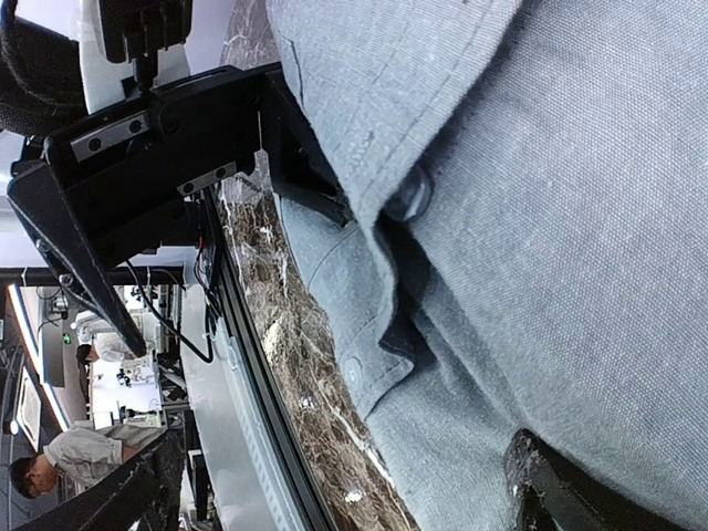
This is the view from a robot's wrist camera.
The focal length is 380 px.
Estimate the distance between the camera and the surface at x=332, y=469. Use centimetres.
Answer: Its depth is about 20 centimetres.
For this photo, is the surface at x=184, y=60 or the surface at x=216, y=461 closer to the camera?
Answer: Closer: the surface at x=184, y=60
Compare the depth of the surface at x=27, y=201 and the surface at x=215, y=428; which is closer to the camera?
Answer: I'd say the surface at x=27, y=201.
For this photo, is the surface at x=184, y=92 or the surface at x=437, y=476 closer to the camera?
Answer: The surface at x=437, y=476 is nearer.
